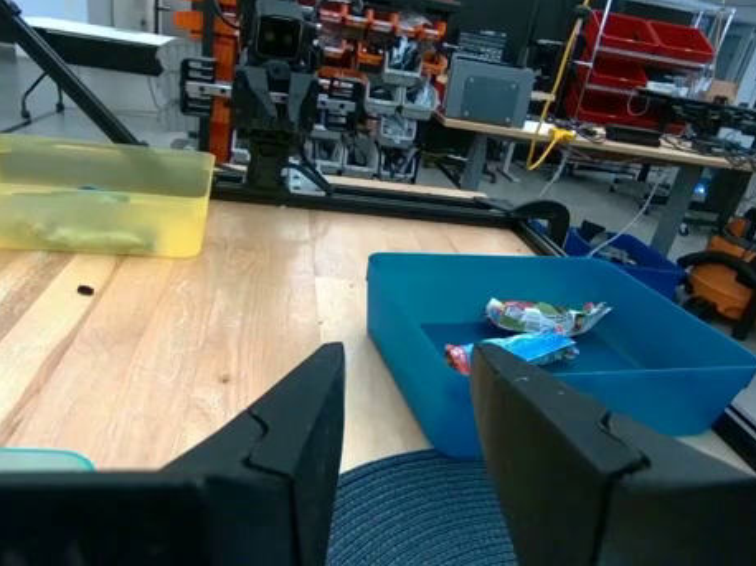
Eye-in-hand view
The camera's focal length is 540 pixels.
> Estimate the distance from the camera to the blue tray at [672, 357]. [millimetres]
448 mm
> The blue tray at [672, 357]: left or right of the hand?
right
